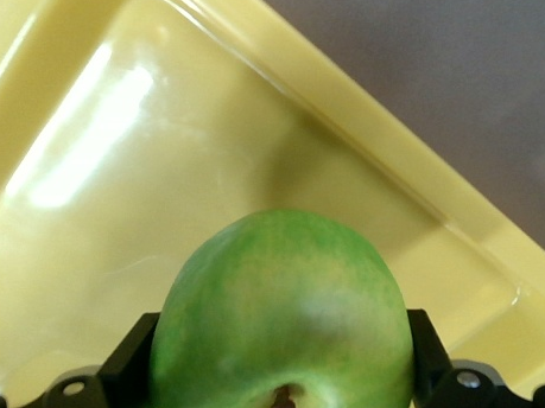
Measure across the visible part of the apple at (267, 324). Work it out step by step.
Physical size ≈ 6.8 cm
Edge pixels: (158, 324), (407, 324)
Apparent size = 407 - 158 = 249 px
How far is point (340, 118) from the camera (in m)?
0.145
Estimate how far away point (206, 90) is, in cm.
17.0
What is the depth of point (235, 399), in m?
0.113
